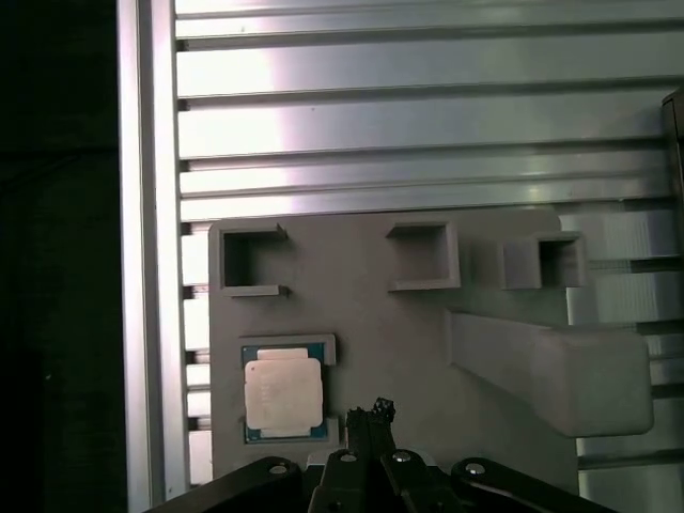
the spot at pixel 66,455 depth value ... 106.0 centimetres.
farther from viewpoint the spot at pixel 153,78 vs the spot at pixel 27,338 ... The spot at pixel 27,338.
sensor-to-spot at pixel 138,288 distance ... 26.0 centimetres.
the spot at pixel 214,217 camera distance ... 26.6 centimetres.
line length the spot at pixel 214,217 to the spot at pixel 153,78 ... 9.9 centimetres.
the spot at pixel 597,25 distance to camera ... 27.7 centimetres.
